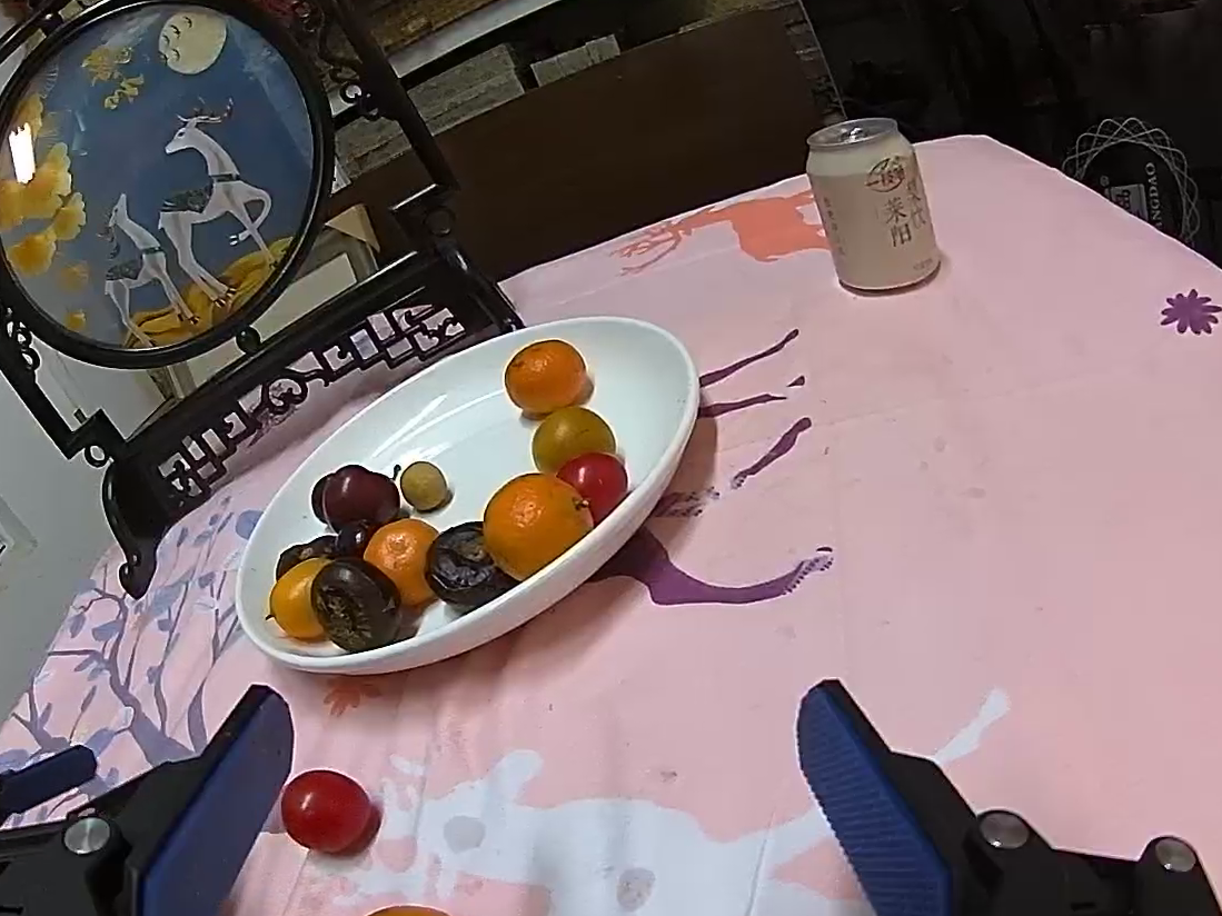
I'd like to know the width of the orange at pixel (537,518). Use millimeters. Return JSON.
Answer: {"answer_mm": 38}
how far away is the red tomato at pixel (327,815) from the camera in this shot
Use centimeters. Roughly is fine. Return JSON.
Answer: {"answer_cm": 21}
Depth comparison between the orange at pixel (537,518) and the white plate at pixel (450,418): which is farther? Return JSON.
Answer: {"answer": "white plate"}
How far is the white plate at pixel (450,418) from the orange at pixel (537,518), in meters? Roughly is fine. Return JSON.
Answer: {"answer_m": 0.20}
